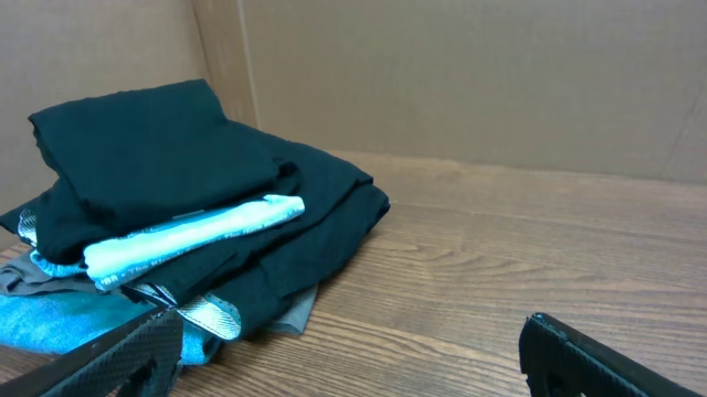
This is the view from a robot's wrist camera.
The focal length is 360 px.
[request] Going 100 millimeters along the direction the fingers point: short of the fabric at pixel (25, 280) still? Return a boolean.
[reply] true
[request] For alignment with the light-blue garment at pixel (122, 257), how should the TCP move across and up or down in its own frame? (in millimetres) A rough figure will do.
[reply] left: 157, down: 69
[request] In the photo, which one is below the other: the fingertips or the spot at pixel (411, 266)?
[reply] the fingertips
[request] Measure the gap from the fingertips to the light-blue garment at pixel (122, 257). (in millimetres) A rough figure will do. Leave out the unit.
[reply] 214
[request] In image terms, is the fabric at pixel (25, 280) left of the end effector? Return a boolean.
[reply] true
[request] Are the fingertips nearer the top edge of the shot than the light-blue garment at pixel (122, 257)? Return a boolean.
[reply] false
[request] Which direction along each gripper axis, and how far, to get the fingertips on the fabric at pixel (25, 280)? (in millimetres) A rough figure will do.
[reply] left: 282, down: 125, forward: 172
